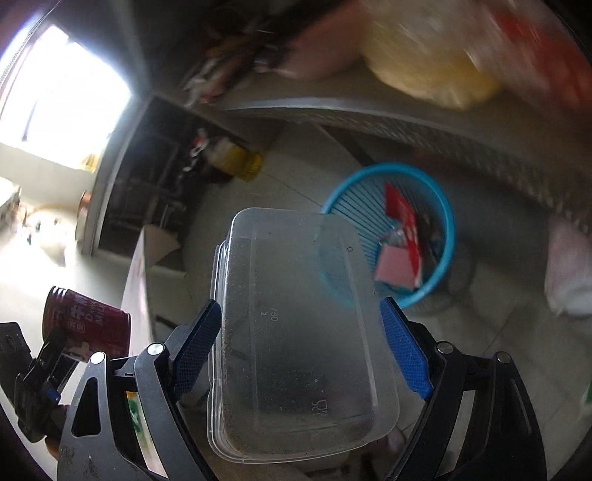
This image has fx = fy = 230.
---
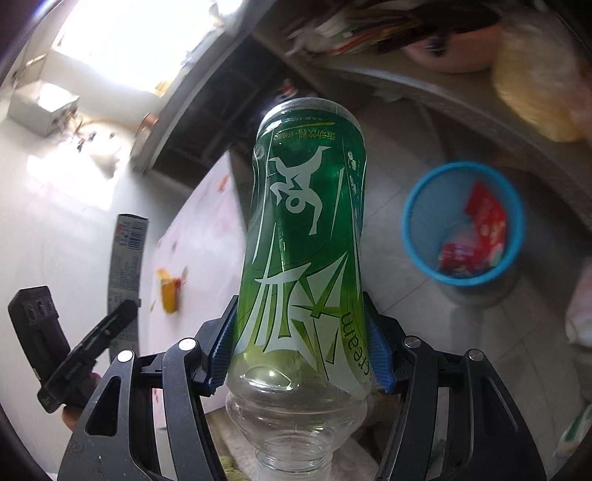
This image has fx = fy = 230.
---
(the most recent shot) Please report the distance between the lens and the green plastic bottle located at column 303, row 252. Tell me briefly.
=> Roughly 94 millimetres.
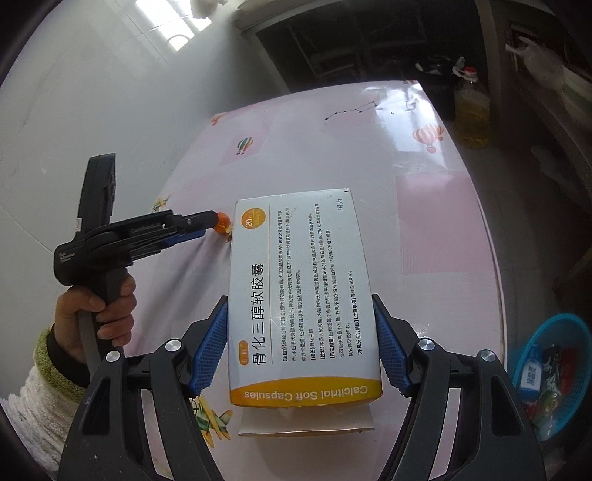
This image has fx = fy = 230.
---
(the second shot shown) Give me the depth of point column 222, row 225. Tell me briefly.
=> Looks like 369 millimetres.
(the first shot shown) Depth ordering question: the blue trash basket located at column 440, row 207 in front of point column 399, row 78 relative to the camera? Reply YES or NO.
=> NO
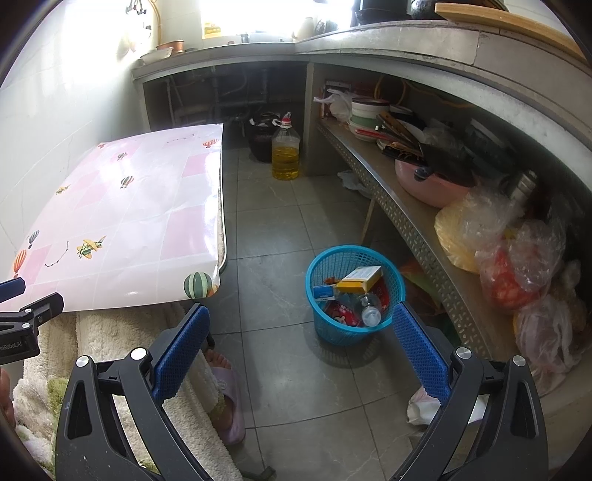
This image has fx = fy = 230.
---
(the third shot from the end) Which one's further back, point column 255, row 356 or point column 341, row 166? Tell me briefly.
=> The farther one is point column 341, row 166.
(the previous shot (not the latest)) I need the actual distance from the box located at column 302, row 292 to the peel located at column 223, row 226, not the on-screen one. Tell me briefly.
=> About 177 millimetres, straight-line.
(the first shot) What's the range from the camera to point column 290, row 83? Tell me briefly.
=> 369 millimetres from the camera.
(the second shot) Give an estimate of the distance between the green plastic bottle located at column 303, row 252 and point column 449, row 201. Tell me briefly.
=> Around 505 millimetres.
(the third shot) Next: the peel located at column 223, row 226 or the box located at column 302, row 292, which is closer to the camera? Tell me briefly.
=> The box, by the look of it.
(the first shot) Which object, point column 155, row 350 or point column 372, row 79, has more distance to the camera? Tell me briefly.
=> Point column 372, row 79, I'd say.
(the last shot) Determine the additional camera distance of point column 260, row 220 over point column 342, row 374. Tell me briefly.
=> The gap is 431 millimetres.
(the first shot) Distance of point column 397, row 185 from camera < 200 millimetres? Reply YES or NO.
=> NO
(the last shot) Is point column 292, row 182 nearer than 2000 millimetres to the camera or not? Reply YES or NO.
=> YES
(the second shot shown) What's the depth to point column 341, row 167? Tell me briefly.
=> It's 113 millimetres away.
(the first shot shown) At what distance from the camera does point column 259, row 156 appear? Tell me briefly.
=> It's roughly 1073 millimetres from the lens.
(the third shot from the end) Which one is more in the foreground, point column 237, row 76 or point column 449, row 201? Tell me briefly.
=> Point column 449, row 201.
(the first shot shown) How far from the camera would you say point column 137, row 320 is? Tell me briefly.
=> About 349 millimetres from the camera.
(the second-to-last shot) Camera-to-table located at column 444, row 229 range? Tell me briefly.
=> I'd say 149 millimetres.
